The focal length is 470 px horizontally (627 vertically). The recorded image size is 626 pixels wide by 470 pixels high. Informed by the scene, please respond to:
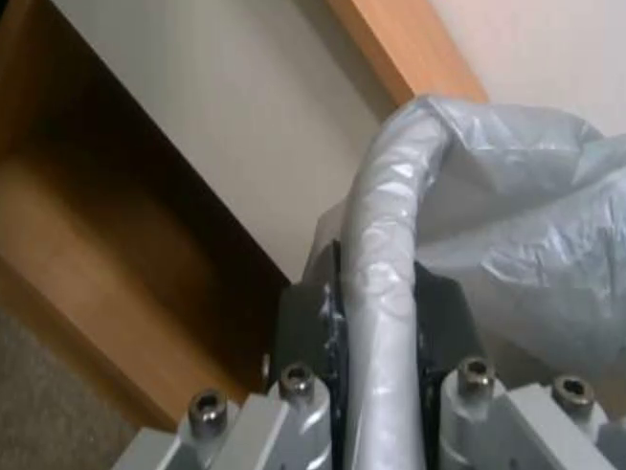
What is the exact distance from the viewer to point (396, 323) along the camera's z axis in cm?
11.9

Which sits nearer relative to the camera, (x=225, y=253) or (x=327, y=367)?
(x=327, y=367)

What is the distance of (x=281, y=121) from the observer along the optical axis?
1.132 feet

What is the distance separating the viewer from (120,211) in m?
0.576

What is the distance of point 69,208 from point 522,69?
0.580m

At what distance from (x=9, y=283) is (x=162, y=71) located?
26.3 centimetres

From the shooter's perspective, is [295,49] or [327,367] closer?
[327,367]

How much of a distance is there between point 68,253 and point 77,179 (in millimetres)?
78

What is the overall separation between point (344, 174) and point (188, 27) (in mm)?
136

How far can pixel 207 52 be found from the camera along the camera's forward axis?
13.14 inches

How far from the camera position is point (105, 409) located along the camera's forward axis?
0.528m

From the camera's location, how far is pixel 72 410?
1.652 feet

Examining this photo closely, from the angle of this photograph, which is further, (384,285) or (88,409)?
(88,409)

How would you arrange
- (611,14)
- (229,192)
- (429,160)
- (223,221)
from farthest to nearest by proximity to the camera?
(223,221) > (611,14) > (229,192) > (429,160)

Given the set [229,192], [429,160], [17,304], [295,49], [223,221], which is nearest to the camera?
[429,160]

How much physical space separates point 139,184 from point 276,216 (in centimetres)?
30.8

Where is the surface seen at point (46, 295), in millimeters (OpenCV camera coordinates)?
(-265, 45, 471)

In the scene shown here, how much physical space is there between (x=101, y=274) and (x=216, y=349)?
15.5cm

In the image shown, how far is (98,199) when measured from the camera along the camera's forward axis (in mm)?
559

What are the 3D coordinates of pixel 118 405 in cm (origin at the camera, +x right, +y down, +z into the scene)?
(-21.8, 14.4, 52.8)

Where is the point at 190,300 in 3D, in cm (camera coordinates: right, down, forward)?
(-15.5, 6.3, 60.0)

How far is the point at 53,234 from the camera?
50.0 cm

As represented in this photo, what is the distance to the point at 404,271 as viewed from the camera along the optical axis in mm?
130
